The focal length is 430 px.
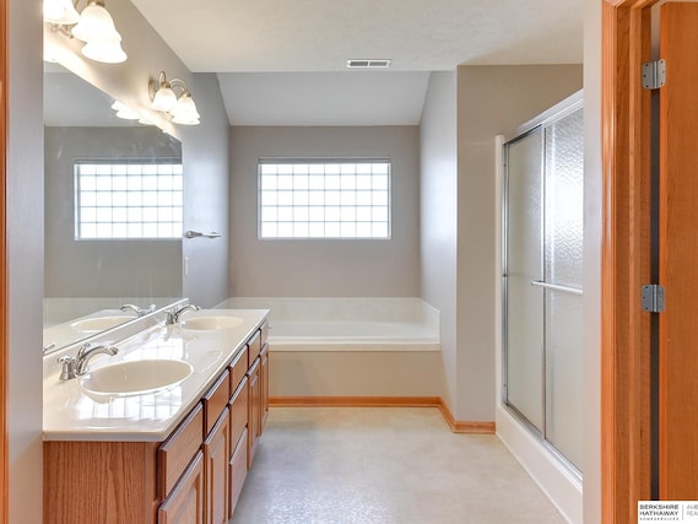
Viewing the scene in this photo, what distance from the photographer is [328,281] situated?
436cm

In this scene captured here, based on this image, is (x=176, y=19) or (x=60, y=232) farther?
(x=176, y=19)

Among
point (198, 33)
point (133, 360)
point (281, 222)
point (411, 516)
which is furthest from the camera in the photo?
point (281, 222)

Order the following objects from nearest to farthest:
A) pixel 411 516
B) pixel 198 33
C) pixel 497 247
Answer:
pixel 411 516 < pixel 198 33 < pixel 497 247

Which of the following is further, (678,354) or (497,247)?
(497,247)

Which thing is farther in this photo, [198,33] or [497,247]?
[497,247]

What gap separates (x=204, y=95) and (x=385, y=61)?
1.49 meters

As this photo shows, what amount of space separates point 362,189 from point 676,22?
3281 mm

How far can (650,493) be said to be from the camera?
1.35 m

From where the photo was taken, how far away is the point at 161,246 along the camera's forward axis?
2.44m

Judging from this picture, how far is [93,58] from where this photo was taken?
165 cm

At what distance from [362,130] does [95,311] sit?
10.6 ft

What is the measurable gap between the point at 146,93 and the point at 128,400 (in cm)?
178

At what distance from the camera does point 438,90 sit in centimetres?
350

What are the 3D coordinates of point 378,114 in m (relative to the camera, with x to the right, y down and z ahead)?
(0.28, -1.44, 4.18)

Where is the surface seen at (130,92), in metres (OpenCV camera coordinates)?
(-1.11, -0.86, 2.11)

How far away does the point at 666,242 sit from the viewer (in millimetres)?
1320

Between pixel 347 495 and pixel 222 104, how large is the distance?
3393mm

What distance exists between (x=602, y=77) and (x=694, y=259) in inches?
24.7

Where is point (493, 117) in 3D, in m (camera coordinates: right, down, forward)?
(1.00, -1.00, 2.97)

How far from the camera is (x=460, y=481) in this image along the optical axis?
7.70 ft

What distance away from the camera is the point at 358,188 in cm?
449

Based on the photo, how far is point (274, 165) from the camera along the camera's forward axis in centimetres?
440
